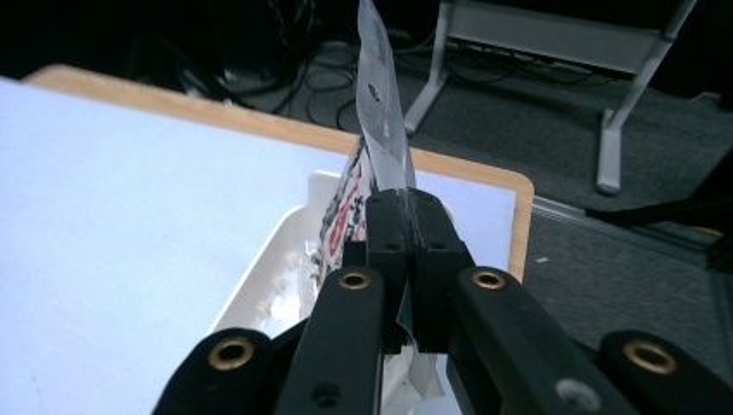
From where this photo was taken, how far away is the spot at pixel (147, 210), in centimetres? 39.6
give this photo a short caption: gripper holding a plastic packet
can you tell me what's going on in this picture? a black robot gripper is holding a thin plastic packet upright over a white container on a white table with a wooden edge.
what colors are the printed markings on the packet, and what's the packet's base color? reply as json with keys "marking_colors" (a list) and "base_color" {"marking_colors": ["red", "black"], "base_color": "white"}
